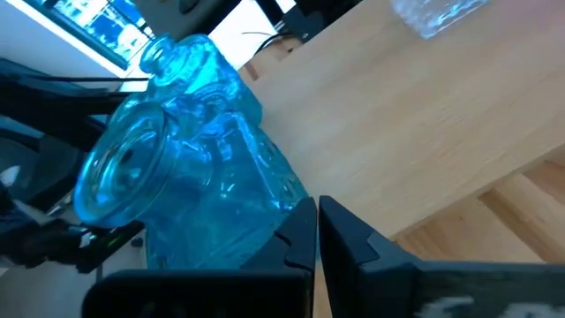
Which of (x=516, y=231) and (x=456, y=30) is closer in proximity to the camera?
(x=456, y=30)

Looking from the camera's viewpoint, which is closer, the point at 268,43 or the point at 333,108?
the point at 333,108

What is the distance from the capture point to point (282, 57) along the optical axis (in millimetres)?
523

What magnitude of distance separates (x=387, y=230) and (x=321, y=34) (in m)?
0.191

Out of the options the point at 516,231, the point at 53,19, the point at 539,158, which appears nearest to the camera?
the point at 539,158

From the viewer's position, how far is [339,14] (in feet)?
1.292

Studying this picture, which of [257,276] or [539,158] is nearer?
[257,276]

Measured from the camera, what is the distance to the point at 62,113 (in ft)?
1.049

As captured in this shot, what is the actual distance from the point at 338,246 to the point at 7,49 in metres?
3.385

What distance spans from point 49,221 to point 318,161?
1.678 ft

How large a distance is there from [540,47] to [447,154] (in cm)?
8.3

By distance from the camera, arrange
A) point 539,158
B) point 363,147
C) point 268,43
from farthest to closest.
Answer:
point 268,43
point 363,147
point 539,158

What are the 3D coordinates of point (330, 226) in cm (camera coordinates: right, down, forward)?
(1.2, 1.9, 7.9)

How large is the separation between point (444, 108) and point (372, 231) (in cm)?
14.1

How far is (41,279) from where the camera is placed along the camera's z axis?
213.7 cm

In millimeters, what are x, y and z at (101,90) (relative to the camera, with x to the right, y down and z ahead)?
(-222, -82, 336)

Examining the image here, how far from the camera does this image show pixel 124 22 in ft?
9.193

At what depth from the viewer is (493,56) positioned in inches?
7.04

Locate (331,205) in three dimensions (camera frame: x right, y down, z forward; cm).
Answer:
(1.4, 1.5, 9.4)

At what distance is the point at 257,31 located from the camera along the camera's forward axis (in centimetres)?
61.0

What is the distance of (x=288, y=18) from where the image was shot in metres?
0.547

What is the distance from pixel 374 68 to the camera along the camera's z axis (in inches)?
8.73

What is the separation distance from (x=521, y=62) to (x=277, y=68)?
0.188 metres

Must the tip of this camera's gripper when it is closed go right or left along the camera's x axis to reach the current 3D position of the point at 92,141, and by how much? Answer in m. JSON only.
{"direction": "left", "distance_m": 0.255}

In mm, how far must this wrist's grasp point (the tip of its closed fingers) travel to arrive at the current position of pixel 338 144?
108

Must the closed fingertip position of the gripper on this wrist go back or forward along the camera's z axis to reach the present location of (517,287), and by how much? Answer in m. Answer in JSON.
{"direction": "back", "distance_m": 0.075}

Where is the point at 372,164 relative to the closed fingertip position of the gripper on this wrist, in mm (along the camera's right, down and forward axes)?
(46, -15, 80)
